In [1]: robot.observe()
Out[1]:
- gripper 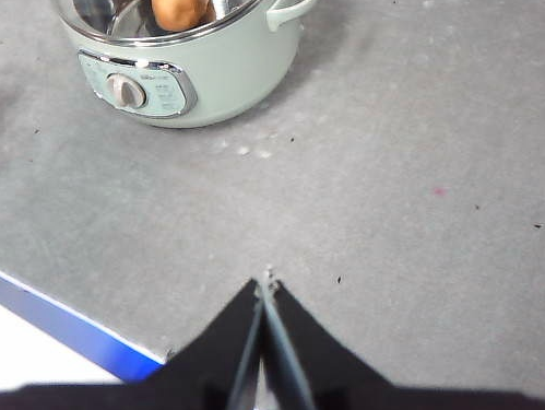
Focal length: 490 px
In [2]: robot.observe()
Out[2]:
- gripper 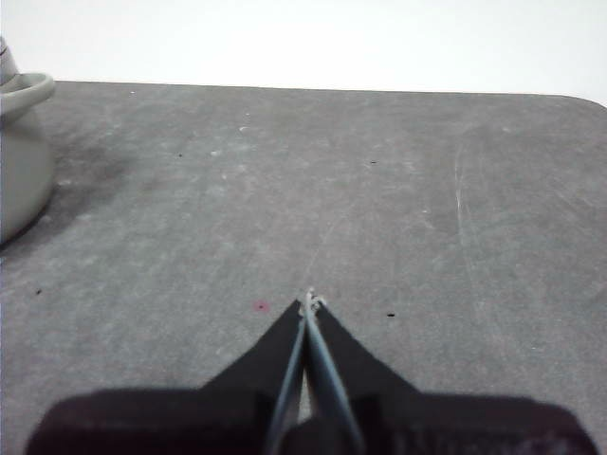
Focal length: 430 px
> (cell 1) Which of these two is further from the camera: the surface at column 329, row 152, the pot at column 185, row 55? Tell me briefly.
My answer is the surface at column 329, row 152.
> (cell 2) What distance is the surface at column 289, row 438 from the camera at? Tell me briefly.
Around 8.3 cm.
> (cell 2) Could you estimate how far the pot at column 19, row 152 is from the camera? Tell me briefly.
32.2 cm.
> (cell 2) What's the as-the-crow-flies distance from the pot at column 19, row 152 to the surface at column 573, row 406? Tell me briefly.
Close to 40.3 cm.
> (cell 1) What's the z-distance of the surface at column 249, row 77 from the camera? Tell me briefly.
48.7 cm from the camera.
